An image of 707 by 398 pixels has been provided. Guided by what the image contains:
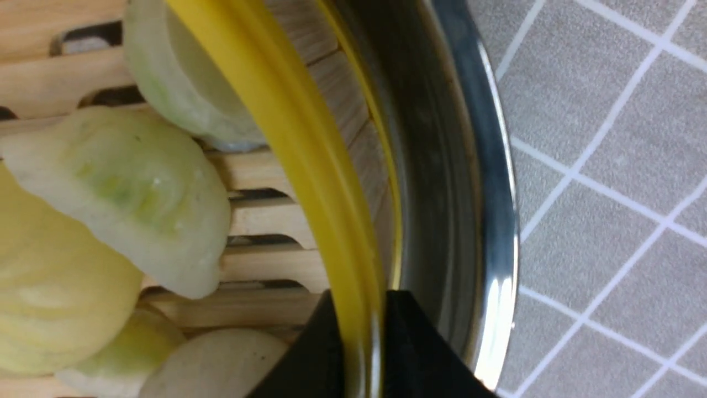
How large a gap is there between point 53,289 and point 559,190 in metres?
0.15

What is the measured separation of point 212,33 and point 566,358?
0.19 m

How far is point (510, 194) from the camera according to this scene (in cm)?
11.5

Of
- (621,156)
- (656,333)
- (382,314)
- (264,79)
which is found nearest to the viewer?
(264,79)

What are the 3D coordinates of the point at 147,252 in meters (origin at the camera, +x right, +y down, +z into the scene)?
(-0.050, 0.011, 0.120)

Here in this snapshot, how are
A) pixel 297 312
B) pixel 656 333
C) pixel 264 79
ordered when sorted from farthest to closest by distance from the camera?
pixel 656 333, pixel 297 312, pixel 264 79

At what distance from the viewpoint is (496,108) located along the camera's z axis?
108 millimetres

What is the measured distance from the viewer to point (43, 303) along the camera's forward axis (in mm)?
114

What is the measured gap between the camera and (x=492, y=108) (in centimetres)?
10.8

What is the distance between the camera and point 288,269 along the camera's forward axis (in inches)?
5.69

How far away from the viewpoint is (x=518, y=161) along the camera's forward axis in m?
0.17

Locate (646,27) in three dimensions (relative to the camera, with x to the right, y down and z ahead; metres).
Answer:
(0.087, -0.053, 0.150)

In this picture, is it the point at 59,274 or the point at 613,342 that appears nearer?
the point at 59,274

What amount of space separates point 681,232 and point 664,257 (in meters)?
0.01

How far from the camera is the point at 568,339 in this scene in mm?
200

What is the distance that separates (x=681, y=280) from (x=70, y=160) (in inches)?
7.75

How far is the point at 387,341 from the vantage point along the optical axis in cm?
9.7

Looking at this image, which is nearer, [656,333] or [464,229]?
[464,229]

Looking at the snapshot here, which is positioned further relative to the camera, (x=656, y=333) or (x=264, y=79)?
(x=656, y=333)

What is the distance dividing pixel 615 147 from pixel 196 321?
0.479 ft

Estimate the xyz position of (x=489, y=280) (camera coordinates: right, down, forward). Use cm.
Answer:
(3.3, 1.9, 12.4)

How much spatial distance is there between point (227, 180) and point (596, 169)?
0.12 m

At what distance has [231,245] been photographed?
0.486 ft
